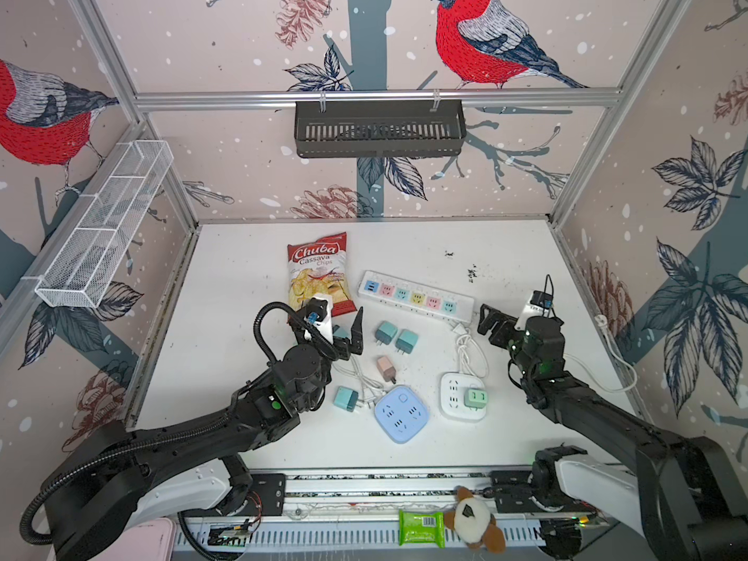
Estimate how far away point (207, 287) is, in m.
1.080
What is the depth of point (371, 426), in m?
0.838
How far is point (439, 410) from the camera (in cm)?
84.6
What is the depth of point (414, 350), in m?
0.943
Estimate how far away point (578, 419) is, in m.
0.583
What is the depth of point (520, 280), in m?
1.087
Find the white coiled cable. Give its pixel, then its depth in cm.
(370, 388), 85.8 cm
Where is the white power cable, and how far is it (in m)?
(602, 319), 1.020 m
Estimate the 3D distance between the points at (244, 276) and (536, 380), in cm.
78.5
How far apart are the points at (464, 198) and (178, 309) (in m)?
0.909
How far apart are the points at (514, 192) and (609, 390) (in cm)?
60.9
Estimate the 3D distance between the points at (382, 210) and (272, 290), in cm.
44.6
